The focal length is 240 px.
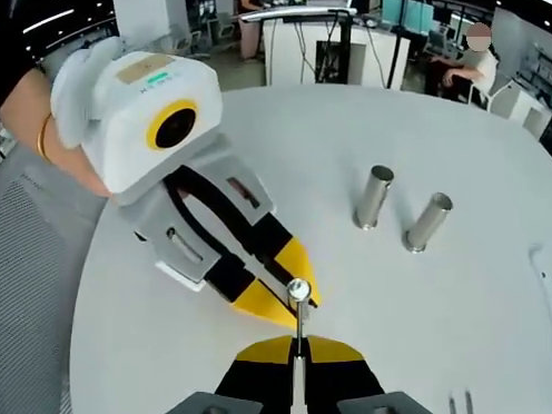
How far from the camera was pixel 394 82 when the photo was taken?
1651 mm

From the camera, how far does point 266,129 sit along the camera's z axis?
1.105 feet

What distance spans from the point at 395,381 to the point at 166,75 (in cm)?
23.4

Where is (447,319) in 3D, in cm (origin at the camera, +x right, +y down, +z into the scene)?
(15.2, 9.6, 14.9)

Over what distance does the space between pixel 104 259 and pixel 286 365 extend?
239mm

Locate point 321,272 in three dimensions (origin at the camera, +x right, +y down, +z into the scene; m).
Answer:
(0.038, 0.055, 0.191)

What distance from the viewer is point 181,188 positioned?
0.493ft

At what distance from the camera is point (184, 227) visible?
129mm

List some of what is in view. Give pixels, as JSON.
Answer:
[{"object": "cotter pin", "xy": [302, 316]}]

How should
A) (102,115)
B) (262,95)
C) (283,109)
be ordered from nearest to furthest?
(102,115) < (283,109) < (262,95)

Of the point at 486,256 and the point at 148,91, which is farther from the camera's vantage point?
the point at 486,256

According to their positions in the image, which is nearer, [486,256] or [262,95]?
[486,256]

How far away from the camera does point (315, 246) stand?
20.8 centimetres

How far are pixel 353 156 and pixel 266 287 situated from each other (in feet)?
0.72

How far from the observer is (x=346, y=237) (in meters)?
0.21

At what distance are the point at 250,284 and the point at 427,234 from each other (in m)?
0.16

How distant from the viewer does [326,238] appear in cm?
21.2

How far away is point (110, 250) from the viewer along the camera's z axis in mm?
214
